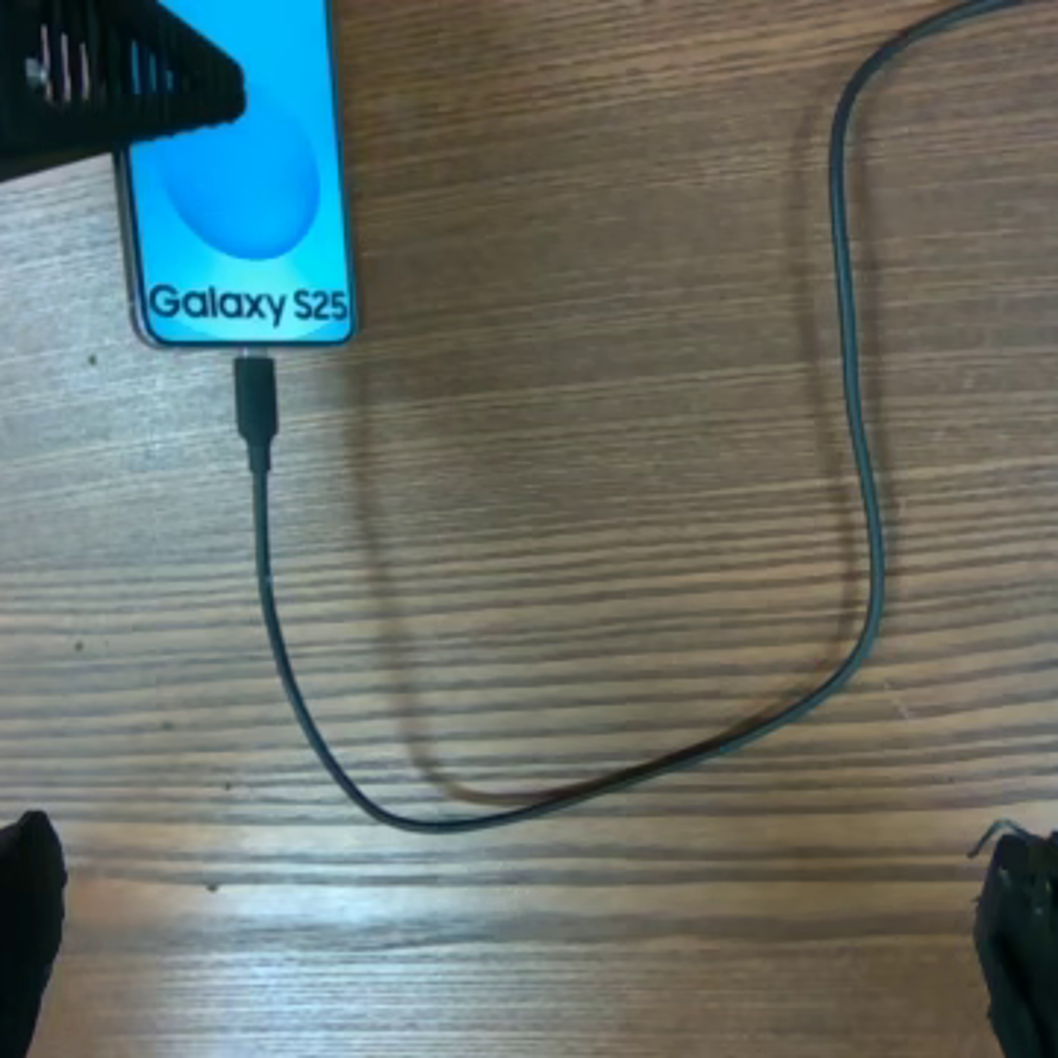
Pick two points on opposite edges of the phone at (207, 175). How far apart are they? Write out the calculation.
Real size: about 6.4 cm
Endpoints: (122, 183), (342, 163)
Apparent size = sqrt((342 - 122)^2 + (183 - 163)^2) = 221 px
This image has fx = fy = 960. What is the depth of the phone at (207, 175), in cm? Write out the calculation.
Depth = focal length * real size / apparent size = 960 * 6.4 / 221 = 27.8 cm
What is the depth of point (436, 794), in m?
0.32
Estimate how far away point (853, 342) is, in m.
0.28
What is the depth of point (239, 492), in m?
0.32
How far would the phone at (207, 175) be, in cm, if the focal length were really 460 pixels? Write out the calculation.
Depth = focal length * real size / apparent size = 460 * 6.4 / 221 = 13.3 cm
